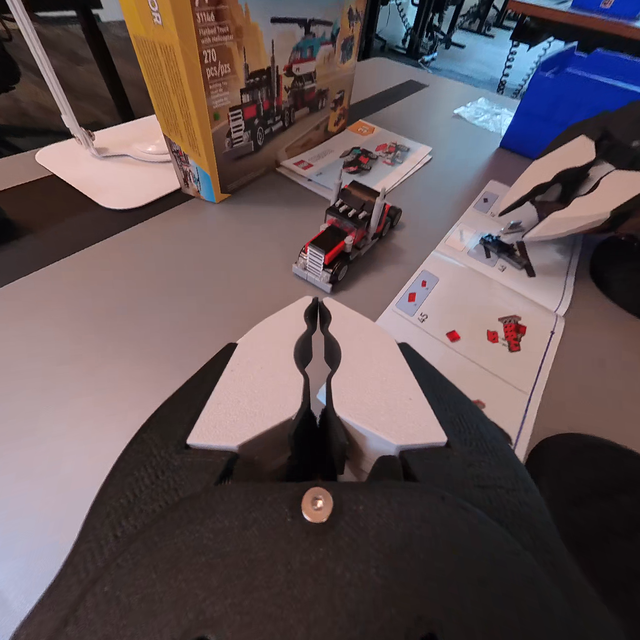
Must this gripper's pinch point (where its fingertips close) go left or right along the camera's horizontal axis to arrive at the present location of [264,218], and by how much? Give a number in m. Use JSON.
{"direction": "left", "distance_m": 0.057}

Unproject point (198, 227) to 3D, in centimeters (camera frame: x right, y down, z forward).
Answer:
(-11.9, -9.1, 26.3)

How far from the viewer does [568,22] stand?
1.11 meters

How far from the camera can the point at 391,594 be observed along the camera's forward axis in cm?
4.0

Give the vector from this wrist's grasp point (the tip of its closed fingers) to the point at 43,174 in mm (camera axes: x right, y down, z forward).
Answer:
(-294, -146, 143)

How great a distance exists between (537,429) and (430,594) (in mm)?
193

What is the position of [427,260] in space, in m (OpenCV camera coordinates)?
(0.105, -0.059, 0.263)

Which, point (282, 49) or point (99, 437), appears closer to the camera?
point (99, 437)

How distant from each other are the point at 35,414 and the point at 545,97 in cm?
63.0

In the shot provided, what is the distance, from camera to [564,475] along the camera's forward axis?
0.15 m

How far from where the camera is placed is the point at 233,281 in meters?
0.23

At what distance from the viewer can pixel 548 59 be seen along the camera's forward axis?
380 mm

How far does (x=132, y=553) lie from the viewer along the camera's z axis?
4.3cm

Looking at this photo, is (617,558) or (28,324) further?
(28,324)

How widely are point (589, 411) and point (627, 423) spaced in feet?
0.09

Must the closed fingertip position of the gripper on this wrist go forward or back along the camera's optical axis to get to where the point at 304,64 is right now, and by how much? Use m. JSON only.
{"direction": "forward", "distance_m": 0.137}

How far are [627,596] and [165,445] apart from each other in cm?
20.7

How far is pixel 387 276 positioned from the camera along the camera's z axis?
0.25 m

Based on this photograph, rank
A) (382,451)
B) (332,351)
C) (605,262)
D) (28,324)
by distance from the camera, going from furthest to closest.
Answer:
(605,262) > (28,324) > (332,351) > (382,451)

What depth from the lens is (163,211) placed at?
0.888 feet

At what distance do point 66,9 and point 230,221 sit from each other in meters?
1.47

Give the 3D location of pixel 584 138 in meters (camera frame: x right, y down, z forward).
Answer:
(0.228, -0.156, 0.231)

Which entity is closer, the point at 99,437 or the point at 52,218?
the point at 99,437

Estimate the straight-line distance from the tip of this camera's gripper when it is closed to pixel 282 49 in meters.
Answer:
0.27

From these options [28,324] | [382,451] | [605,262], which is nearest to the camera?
[382,451]

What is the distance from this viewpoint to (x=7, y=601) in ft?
0.38

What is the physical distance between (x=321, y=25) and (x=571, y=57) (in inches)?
18.90
